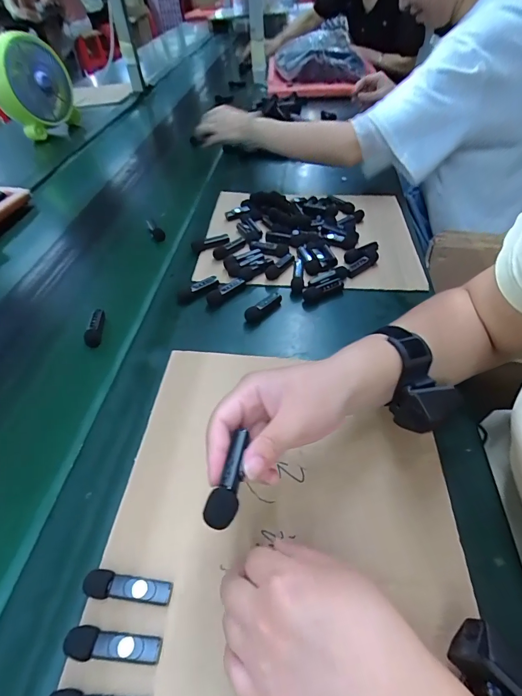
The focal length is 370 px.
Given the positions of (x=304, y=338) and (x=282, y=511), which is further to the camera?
(x=304, y=338)

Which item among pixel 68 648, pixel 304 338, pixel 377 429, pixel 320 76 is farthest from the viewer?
pixel 320 76

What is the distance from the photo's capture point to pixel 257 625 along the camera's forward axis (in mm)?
211

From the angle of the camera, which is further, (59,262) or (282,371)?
(59,262)

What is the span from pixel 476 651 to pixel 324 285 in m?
0.407

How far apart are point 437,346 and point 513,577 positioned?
198mm

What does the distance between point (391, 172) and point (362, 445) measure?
0.586 m

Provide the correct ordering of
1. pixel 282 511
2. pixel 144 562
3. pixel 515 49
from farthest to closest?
pixel 515 49 → pixel 282 511 → pixel 144 562

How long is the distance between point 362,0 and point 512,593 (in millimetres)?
1689

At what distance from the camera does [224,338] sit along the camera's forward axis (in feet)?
1.586

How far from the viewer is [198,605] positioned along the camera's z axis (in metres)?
0.280

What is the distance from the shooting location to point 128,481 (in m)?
0.350

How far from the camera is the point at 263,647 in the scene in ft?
0.676

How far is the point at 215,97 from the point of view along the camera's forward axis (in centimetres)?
119.9

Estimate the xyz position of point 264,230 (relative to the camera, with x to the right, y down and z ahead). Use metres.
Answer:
(0.005, -0.202, 0.634)

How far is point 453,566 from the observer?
0.303 m

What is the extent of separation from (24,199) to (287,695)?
91.5cm

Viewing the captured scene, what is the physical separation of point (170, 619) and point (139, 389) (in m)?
0.228

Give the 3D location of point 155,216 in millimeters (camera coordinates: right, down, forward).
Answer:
(-274, -341, 959)

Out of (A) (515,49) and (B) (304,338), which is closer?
(B) (304,338)

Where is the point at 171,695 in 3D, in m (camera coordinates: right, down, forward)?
(-0.060, 0.232, 0.247)

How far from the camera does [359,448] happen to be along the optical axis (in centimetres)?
36.7

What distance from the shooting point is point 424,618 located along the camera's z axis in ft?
0.911
